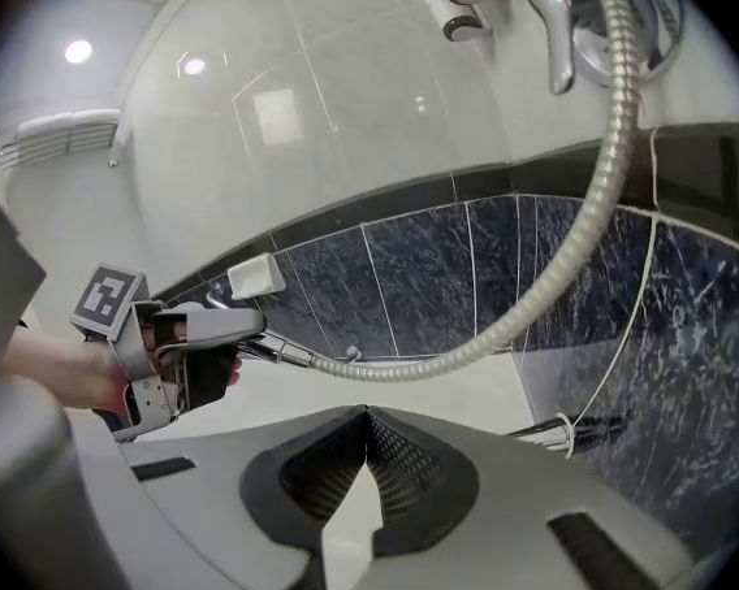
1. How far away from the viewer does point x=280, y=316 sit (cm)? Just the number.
64.3
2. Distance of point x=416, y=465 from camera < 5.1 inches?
Yes
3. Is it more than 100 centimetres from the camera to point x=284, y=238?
No
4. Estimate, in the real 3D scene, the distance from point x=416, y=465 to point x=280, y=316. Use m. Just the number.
0.670
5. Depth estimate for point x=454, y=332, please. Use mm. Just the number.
498
